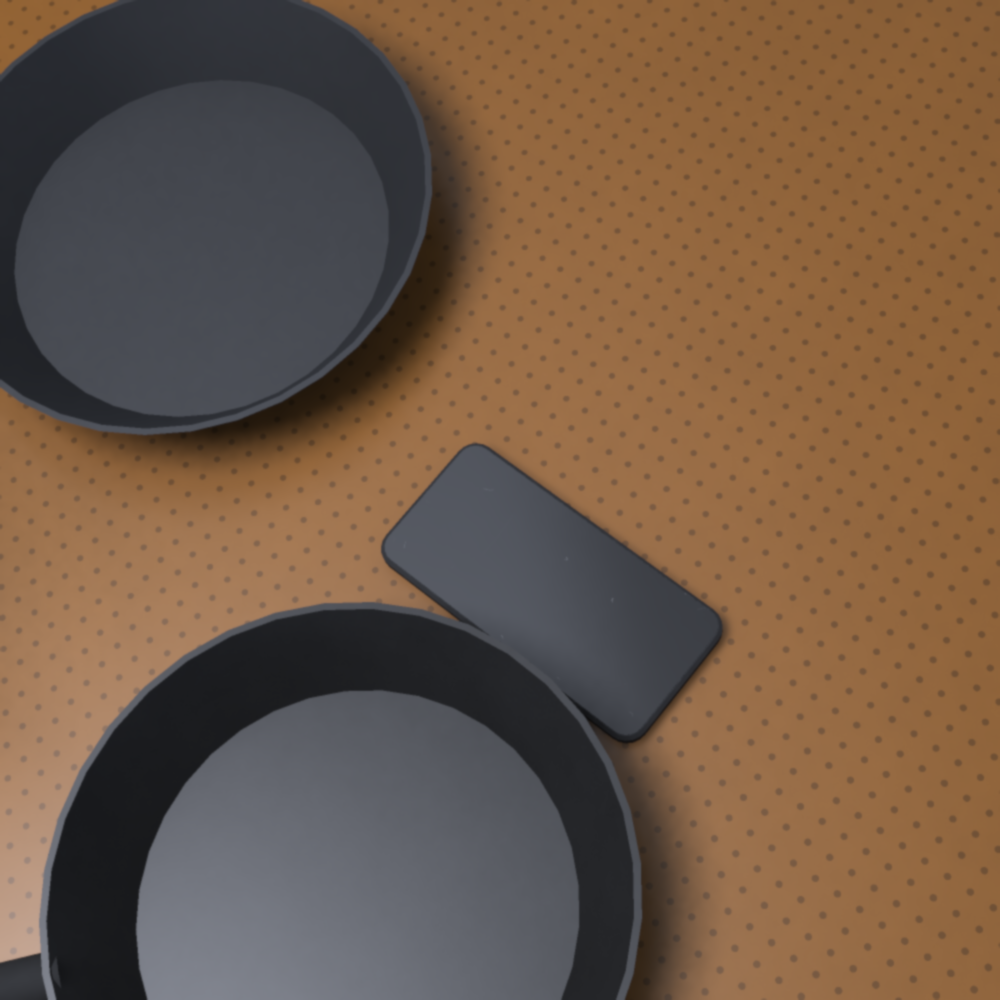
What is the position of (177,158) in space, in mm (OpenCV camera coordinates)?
(-160, -170, 869)

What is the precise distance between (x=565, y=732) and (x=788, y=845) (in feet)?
0.340

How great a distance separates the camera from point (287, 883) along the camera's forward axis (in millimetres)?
731

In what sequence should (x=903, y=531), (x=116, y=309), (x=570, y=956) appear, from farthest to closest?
(x=116, y=309), (x=903, y=531), (x=570, y=956)

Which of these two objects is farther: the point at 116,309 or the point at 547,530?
the point at 116,309

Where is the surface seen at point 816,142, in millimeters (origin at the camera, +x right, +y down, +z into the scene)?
(152, -171, 837)

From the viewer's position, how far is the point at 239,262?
2.767 feet

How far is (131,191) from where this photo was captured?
86.5cm

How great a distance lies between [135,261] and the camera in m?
0.850

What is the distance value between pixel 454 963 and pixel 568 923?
0.161 ft

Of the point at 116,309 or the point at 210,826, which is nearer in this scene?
the point at 210,826

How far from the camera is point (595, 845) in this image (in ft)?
2.313

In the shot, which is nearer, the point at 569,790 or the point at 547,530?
the point at 569,790

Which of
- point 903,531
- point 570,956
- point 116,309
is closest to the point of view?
point 570,956

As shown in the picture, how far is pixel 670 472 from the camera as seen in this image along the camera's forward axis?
2.571 feet

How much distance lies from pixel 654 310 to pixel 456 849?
0.265 metres

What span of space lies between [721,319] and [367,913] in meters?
0.311

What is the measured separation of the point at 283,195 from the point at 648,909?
384 millimetres

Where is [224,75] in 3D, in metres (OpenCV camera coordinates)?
(-0.139, -0.214, 0.881)

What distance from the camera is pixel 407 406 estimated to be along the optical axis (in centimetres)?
81.0

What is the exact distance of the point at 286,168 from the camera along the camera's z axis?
860mm

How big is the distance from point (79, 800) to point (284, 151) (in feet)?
1.106

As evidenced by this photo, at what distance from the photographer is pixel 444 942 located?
71.5 cm
